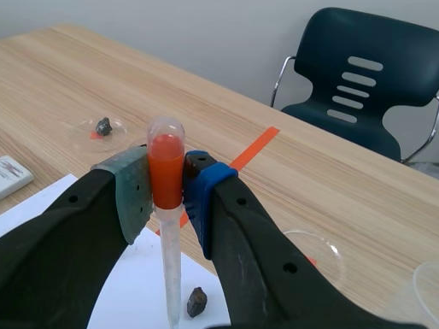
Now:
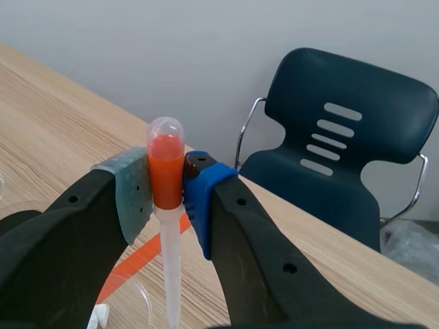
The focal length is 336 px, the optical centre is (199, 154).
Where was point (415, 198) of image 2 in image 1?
[432, 135]
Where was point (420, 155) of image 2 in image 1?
[436, 97]
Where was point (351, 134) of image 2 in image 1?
[373, 83]
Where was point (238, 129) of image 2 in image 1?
[272, 85]
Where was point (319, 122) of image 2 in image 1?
[343, 75]
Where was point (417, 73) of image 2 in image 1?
[434, 23]
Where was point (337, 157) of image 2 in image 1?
[361, 106]
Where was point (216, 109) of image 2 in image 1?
[249, 70]
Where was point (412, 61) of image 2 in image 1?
[430, 12]
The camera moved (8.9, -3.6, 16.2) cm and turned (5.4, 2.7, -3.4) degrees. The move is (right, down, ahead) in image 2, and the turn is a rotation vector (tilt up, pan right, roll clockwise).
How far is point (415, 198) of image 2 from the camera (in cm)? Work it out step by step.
Match in image 1: (432, 135)
Lens distortion: too large to triangulate
Depth: about 87.6 cm
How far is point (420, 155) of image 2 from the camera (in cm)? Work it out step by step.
Match in image 1: (436, 97)
Lens distortion: too large to triangulate
Depth: about 90.4 cm
